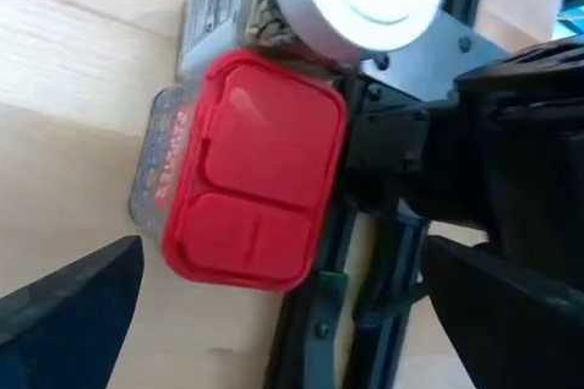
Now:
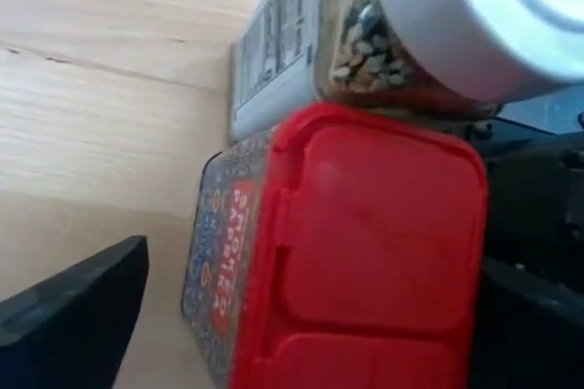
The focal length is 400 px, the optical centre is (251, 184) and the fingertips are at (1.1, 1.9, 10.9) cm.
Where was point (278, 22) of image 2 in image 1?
out of view
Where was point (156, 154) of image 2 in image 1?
[117, 83]
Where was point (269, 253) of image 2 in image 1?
[197, 143]
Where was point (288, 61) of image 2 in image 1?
[222, 19]
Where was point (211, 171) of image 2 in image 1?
[160, 101]
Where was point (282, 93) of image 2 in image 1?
[216, 42]
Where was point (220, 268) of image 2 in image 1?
[163, 169]
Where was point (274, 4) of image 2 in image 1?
out of view
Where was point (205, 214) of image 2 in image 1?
[153, 134]
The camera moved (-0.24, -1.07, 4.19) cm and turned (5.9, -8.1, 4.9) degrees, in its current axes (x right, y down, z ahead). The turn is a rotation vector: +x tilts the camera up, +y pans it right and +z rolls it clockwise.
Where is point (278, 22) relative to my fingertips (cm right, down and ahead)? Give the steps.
Match in image 1: out of view, so can't triangulate
Depth by eye ≈ 9.6 cm
Right of the camera = (x − centre x) × depth / focal length = (278 − 251) × 9.6 / 400 = 0.6 cm
Down from the camera = (y − centre y) × depth / focal length = (22 − 184) × 9.6 / 400 = -3.9 cm
Offset = (right, down, depth) − fingertips = (0.6, -3.9, 9.6) − (1.1, 1.9, 10.9) = (-0.5, -5.8, -1.3) cm
Between the fingers? no
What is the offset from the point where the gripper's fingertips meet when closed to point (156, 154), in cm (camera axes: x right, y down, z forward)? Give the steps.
Match in image 1: (117, 83)
Lens distortion: small
Corrected for the turn = (117, 83) rotated by (-5.9, 8.1, -4.9) degrees = (173, 137)
Shift in x = 173 − 156 = 17 px
Pixels from centre = 173 − 251 = -78 px
Depth = (focal length × move right − pixels from centre × move ahead) / shift = (400 × (-0.24) − (-78) × 4.19) / 17 = (-96 − (-326.82)) / 17 = 230.82 / 17 = 13.6 cm
Right of the camera = (x − centre x) × depth / focal length = (156 − 251) × 13.6 / 400 = -3.2 cm
Down from the camera = (y − centre y) × depth / focal length = (154 − 184) × 13.6 / 400 = -1.0 cm
Offset = (right, down, depth) − fingertips = (-3.2, -1.0, 13.6) − (1.1, 1.9, 10.9) = (-4.3, -2.9, 2.7) cm
Between the fingers? no
